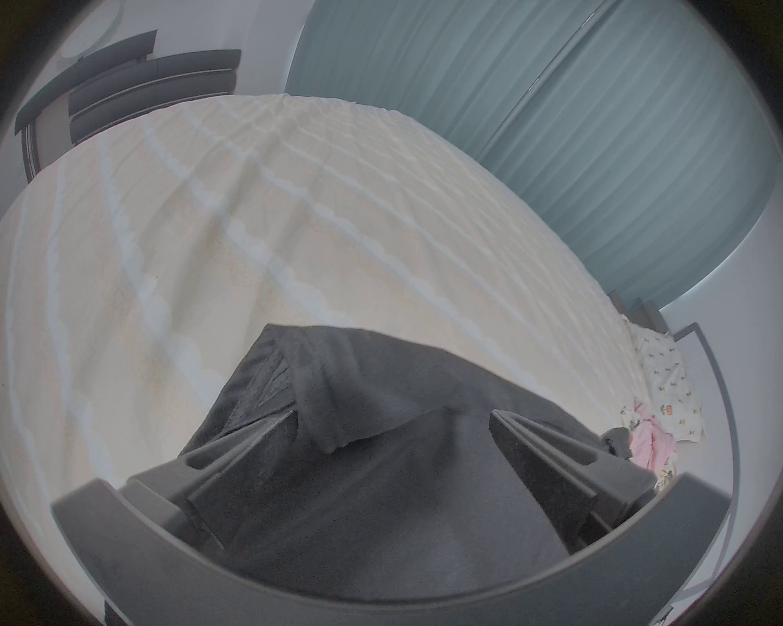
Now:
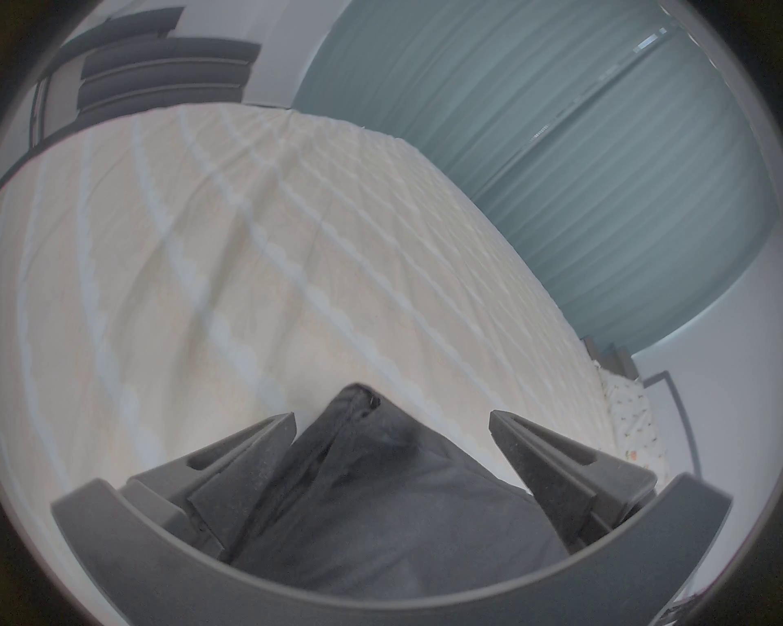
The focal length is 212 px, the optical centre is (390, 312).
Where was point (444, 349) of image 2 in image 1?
[451, 263]
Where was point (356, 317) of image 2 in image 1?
[358, 228]
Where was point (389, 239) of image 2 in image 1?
[387, 179]
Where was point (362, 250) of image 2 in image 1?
[362, 185]
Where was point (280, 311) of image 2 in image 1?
[288, 221]
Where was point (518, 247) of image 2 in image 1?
[529, 205]
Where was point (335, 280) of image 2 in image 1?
[337, 202]
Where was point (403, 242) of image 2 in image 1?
[402, 182]
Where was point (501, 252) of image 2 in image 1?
[509, 203]
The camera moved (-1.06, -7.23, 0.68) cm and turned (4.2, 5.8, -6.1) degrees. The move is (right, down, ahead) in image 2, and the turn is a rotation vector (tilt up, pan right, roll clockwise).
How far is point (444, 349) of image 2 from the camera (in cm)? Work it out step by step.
In image 1: (451, 263)
Lens distortion: small
With the camera's turn undone = (451, 263) rotated by (-4.2, -5.8, 6.1) degrees = (432, 285)
Parallax in y = 285 - 349 = -64 px
Pixels from centre = 285 - 312 = -27 px
Depth = (focal length * move down - pixels from centre * move ahead) / parallax = (212 * (-7.23) - (-27) * 0.68) / (-64) = (-1532.76 - (-18.36)) / (-64) = -1514.4 / (-64) = 23.7 cm
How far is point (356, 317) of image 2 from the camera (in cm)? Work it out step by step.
In image 1: (358, 228)
Lens distortion: small
With the camera's turn undone = (358, 228) rotated by (-4.2, -5.8, 6.1) degrees = (345, 240)
Parallax in y = 240 - 317 = -77 px
Pixels from centre = 240 - 312 = -72 px
Depth = (focal length * move down - pixels from centre * move ahead) / parallax = (212 * (-7.23) - (-72) * 0.68) / (-77) = (-1532.76 - (-48.96)) / (-77) = -1483.8 / (-77) = 19.3 cm
